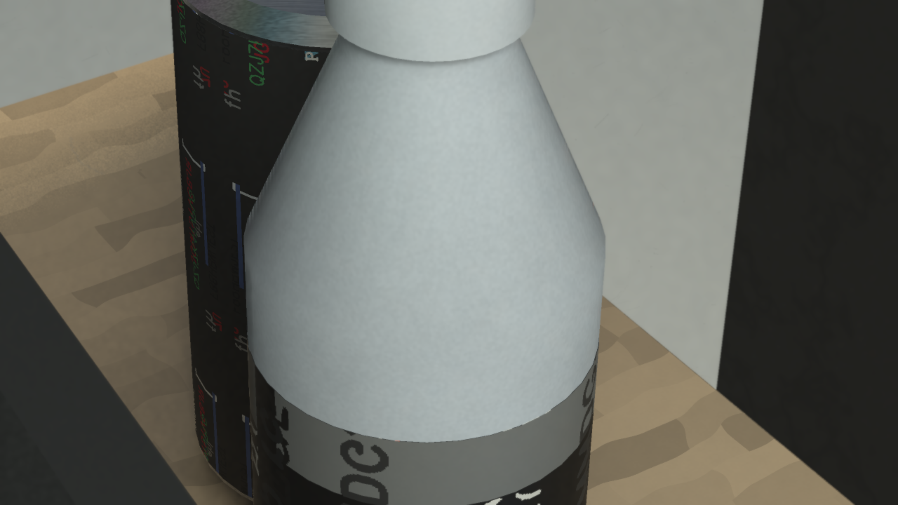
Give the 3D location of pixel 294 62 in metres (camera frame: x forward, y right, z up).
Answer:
(0.397, -0.027, 0.034)

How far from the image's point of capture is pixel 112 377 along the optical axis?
0.504 metres

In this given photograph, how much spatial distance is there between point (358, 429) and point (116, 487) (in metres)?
0.108

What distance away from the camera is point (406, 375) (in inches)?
12.69

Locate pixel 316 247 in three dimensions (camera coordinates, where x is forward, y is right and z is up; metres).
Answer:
(0.321, -0.019, 0.001)

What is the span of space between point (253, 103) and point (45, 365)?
0.171 metres

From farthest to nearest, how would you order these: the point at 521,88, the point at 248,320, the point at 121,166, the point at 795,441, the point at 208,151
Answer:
the point at 795,441 → the point at 121,166 → the point at 208,151 → the point at 248,320 → the point at 521,88

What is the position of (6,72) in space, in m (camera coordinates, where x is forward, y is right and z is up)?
(1.970, -0.390, 0.159)

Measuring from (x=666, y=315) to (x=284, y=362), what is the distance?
1.390 meters

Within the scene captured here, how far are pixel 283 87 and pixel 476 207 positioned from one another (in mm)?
94

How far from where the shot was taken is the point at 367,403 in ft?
1.072

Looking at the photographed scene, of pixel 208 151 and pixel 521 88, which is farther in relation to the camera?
pixel 208 151

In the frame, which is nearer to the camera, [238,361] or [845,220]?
[238,361]

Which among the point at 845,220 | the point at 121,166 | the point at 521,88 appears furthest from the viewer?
the point at 845,220

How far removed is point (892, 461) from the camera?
2.612 ft

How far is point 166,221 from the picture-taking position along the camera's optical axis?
55.3 cm

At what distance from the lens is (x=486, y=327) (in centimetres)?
32.0

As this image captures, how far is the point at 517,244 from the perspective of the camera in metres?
0.320

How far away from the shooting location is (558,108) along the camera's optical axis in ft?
6.375

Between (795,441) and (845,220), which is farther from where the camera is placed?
(795,441)

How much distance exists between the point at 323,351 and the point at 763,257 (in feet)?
1.686

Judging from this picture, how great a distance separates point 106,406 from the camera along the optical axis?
23.5cm
